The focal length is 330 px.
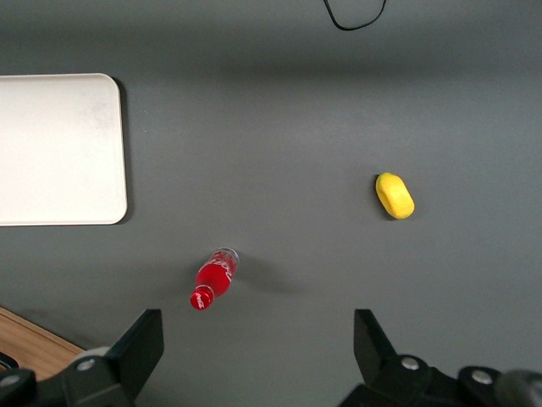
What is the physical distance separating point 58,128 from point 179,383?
0.540m

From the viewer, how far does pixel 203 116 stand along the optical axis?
23.05 inches

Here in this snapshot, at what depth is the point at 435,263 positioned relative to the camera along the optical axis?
0.609 m

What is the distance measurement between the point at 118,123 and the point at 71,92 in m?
0.099

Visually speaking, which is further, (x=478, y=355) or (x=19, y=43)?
(x=478, y=355)

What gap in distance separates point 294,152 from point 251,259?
0.215m

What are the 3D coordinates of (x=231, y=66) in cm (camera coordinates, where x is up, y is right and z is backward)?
(24.3, -7.7, -57.5)

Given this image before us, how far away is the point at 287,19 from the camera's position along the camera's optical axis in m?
0.566

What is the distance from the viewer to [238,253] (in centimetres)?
61.3

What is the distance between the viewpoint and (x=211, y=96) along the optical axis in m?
0.581

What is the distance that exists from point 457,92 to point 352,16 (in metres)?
0.230

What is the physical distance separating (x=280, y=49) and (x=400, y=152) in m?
0.280

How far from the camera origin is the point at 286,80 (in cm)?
57.7

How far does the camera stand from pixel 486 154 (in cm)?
58.7

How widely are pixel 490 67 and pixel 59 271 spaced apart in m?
0.879

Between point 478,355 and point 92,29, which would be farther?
point 478,355

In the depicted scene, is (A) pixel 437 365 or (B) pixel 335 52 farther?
(A) pixel 437 365

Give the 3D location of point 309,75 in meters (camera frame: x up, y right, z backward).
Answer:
(0.228, 0.061, -0.576)

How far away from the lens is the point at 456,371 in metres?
0.632

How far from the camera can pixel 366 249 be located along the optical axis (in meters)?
0.608

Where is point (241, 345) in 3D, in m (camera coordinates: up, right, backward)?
(-0.275, -0.065, -0.632)
